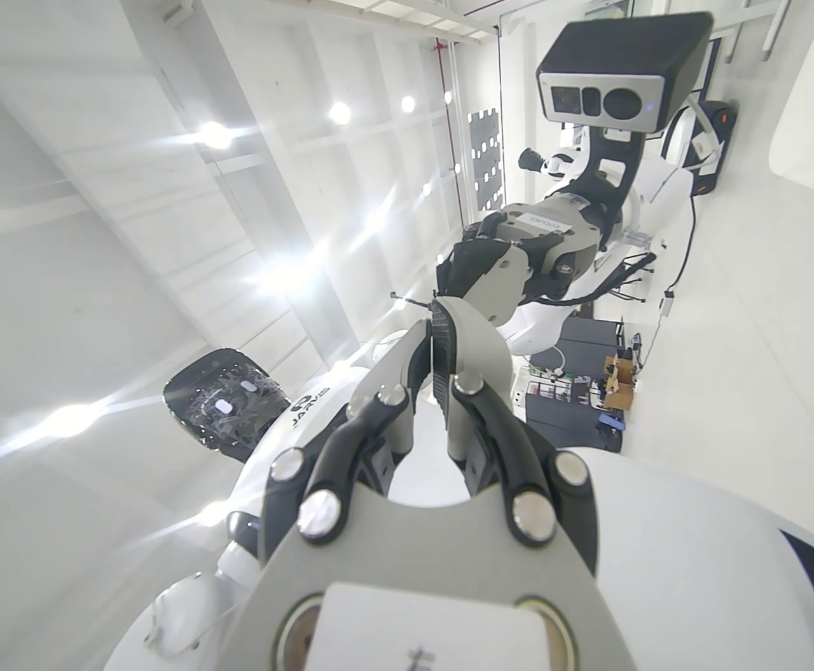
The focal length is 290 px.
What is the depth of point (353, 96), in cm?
493.2
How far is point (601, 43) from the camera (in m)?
0.13
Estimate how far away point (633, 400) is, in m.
3.90
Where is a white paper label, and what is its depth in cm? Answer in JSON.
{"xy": [365, 628], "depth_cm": 4.4}
